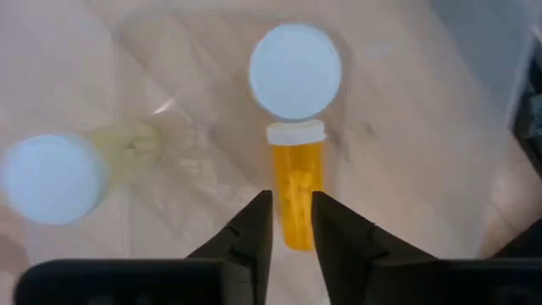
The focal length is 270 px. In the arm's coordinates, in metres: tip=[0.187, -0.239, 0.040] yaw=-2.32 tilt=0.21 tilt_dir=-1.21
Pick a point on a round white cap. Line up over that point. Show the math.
Round white cap: at (306, 132)
Where the gripper would land: (289, 188)
Gap right in the picture ≈ 0.005 m
Gap up in the picture ≈ 0.027 m
Picture right, in the arm's axes = (cos(yaw), sin(yaw)) = (cos(-2.32), sin(-2.32)) = (-0.681, -0.732)
Picture up, in the arm's axes = (-sin(yaw), cos(yaw)) = (0.732, -0.681)
Move = gap right × picture right + gap up × picture up = 0.005 × (-0.681, -0.732) + 0.027 × (0.732, -0.681) = (0.016, -0.022) m
Goal = tip + move = (0.187, -0.239) + (0.016, -0.022) = (0.203, -0.261) m
Length of the move = √(0.016² + (-0.022)²) = 0.027 m
Already lined up (within 0.02 m)? 0.027 ≥ 0.02, so no
